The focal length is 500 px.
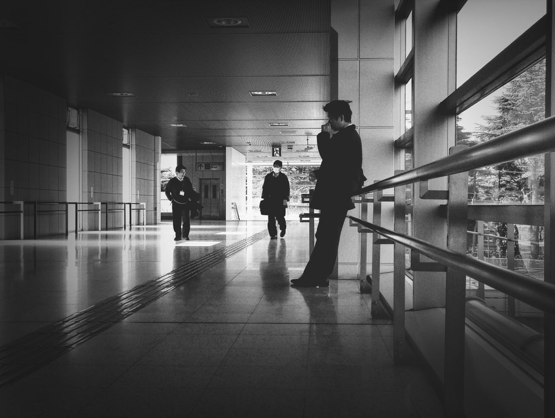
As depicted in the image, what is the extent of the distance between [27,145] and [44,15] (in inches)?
204

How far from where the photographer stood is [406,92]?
5.78m

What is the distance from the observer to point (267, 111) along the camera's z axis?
15.5 m

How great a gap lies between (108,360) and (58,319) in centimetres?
112

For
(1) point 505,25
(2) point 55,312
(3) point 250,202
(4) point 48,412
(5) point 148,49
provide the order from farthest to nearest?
1. (3) point 250,202
2. (5) point 148,49
3. (2) point 55,312
4. (1) point 505,25
5. (4) point 48,412

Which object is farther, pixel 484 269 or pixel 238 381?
pixel 238 381

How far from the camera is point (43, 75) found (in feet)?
37.3

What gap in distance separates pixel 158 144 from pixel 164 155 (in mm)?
7313

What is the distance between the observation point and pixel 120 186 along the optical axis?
58.2ft

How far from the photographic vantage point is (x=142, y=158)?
20000 mm

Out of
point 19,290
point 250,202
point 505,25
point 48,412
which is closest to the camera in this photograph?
point 48,412

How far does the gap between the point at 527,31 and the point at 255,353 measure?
211 cm

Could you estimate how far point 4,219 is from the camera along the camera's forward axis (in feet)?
37.1

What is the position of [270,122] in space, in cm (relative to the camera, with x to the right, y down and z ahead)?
(-26, -308, 1781)

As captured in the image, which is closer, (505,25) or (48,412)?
(48,412)

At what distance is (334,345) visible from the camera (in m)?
2.87

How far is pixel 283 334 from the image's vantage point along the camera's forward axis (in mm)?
3139

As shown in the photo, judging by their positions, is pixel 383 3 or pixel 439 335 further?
pixel 383 3

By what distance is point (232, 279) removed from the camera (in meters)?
5.45

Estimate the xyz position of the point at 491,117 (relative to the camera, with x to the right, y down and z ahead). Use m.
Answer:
(1.26, -0.54, 2.93)

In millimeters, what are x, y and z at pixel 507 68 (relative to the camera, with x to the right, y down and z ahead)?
(1213, -741, 2631)

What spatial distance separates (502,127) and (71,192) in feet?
46.7

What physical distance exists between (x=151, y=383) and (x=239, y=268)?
13.5 ft
